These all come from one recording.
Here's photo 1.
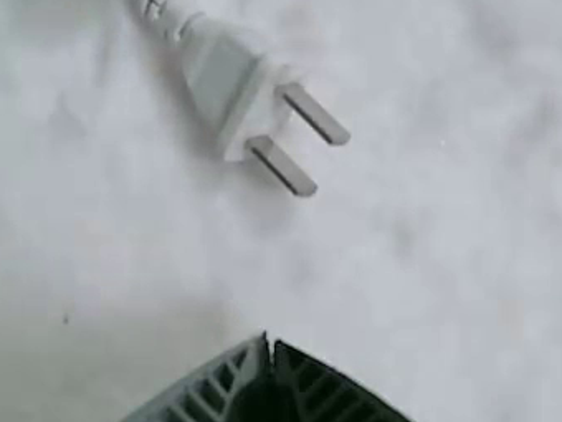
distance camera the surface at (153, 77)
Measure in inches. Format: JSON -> {"answer_in": 5.6}
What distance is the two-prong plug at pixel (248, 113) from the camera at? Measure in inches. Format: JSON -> {"answer_in": 4.9}
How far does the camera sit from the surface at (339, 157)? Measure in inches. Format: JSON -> {"answer_in": 5.5}
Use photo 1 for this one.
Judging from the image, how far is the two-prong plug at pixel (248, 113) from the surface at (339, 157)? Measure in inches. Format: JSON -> {"answer_in": 0.9}
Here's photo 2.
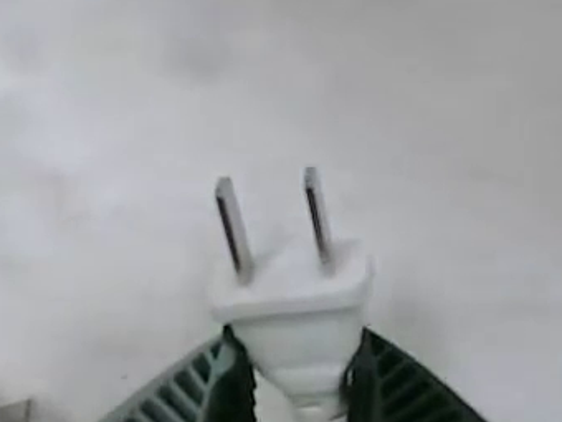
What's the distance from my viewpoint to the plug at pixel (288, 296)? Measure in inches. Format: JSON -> {"answer_in": 4.6}
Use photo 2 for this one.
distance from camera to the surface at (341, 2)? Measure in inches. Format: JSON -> {"answer_in": 4.9}
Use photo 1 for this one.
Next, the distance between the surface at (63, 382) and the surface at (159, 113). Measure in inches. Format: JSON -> {"answer_in": 2.1}
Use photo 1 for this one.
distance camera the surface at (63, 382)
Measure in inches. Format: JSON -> {"answer_in": 5.4}
